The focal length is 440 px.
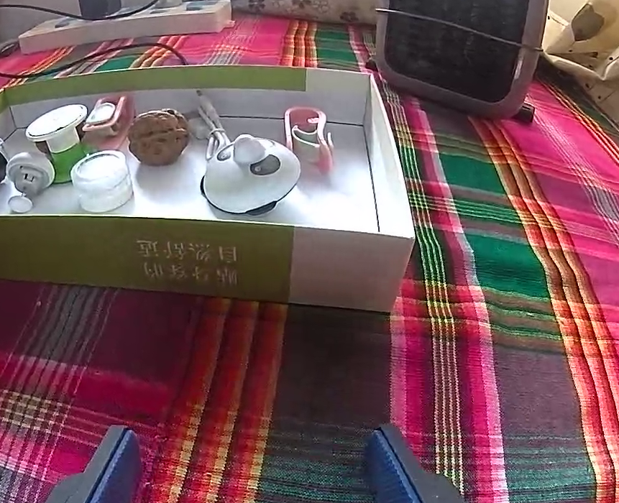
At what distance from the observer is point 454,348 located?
0.148 meters

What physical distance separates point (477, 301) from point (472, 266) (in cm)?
2.0

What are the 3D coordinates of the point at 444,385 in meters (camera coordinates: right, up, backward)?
(0.046, -0.042, -0.137)

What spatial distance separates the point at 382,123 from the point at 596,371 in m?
0.142

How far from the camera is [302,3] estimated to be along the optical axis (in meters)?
0.470

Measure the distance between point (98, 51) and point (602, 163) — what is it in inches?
18.87

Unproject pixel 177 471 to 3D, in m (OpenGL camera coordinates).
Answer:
(-0.036, -0.061, -0.108)

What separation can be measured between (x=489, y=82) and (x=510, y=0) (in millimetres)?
63

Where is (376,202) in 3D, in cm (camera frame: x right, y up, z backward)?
(3.1, 2.3, -20.1)

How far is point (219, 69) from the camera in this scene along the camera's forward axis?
237 millimetres

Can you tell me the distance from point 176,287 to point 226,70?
0.145m

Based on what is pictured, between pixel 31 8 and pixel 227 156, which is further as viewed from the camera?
pixel 31 8

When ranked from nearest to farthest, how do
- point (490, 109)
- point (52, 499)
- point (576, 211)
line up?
point (52, 499), point (576, 211), point (490, 109)

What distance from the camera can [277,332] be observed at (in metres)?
0.146

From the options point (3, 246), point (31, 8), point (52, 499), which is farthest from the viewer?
point (31, 8)

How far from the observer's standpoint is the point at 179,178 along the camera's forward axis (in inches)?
8.18

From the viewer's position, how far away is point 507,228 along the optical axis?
0.205m

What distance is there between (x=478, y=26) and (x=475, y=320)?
211 millimetres

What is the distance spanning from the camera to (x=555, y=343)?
0.154m

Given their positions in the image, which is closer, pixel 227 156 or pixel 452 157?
pixel 227 156

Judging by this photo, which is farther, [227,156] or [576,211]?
[576,211]

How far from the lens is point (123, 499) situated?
0.087 meters

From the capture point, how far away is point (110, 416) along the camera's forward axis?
0.385 feet
